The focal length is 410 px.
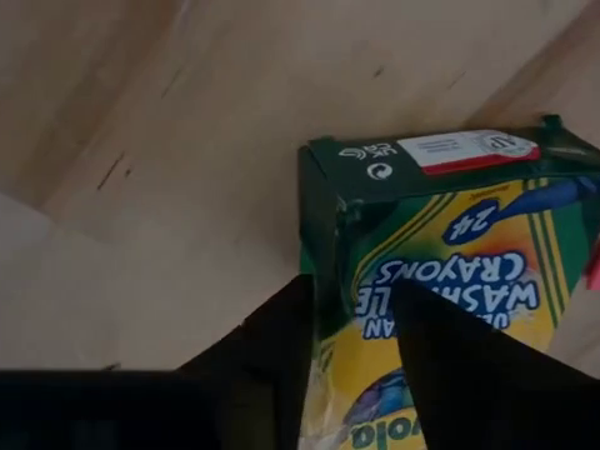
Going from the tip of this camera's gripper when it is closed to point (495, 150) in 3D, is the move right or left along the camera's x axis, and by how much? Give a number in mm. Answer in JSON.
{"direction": "right", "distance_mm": 29}

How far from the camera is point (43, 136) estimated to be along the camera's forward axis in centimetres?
8.9

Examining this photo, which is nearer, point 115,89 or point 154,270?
point 115,89

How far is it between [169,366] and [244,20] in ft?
0.335

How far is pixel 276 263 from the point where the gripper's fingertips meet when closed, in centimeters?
2.6

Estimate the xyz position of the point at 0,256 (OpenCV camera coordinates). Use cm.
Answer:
(-7.2, 0.8, 10.1)

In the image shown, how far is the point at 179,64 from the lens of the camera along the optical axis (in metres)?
0.087

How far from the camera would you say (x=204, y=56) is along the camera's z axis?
0.286 ft

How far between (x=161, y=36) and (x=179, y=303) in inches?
2.75

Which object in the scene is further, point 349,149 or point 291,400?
point 349,149

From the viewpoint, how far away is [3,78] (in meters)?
0.083

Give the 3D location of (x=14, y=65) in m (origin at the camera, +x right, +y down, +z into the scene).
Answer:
(-0.056, -0.031, 0.082)

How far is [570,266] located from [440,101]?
0.053m

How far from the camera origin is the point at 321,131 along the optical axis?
10.0cm

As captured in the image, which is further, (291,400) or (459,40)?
(459,40)

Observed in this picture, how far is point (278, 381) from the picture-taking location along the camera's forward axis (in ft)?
0.200

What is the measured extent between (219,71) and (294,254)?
0.052m

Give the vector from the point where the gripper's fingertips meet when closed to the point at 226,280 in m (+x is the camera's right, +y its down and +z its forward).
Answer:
(-0.037, -0.004, 0.008)

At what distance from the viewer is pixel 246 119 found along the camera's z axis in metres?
0.095

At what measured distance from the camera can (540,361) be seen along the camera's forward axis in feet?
0.198

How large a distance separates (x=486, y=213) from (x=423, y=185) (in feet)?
0.053

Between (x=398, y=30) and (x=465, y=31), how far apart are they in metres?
0.017

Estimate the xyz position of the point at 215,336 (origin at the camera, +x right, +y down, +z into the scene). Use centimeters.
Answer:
(-2.6, 3.5, 12.7)

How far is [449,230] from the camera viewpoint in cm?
8.4
